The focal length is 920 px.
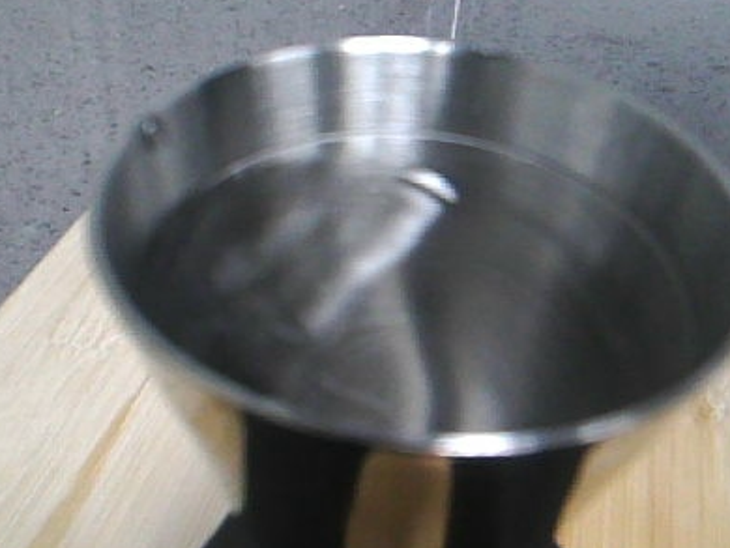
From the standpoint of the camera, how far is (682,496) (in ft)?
0.74

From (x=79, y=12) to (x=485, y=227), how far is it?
15.50 inches

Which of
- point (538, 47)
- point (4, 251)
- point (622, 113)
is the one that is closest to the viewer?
point (622, 113)

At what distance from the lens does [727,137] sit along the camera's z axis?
401 mm

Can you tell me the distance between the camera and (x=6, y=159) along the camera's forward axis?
13.55 inches

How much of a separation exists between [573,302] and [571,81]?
2.3 cm

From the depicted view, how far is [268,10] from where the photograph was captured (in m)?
0.46

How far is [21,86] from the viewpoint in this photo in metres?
0.39

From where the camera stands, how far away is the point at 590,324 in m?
0.10

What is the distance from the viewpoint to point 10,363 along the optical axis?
0.24 metres

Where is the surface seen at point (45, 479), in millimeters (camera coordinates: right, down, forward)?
(-73, 47, 215)

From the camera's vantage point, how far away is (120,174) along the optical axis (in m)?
0.07

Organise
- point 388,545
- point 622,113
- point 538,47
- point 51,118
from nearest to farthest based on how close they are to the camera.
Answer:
point 388,545 < point 622,113 < point 51,118 < point 538,47

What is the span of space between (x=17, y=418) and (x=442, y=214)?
0.536 ft

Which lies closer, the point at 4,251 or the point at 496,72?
the point at 496,72

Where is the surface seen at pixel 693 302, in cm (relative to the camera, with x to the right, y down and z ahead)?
(2.8, 0.2, 7.9)

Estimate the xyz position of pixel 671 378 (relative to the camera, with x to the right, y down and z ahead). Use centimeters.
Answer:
(2.6, 0.9, 7.9)

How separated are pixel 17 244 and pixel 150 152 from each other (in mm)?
247

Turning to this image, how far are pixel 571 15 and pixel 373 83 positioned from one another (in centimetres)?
42.5

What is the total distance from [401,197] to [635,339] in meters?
0.03

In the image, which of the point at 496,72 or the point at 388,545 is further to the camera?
the point at 496,72

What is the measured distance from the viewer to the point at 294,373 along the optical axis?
0.10 metres

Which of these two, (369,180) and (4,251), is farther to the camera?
(4,251)
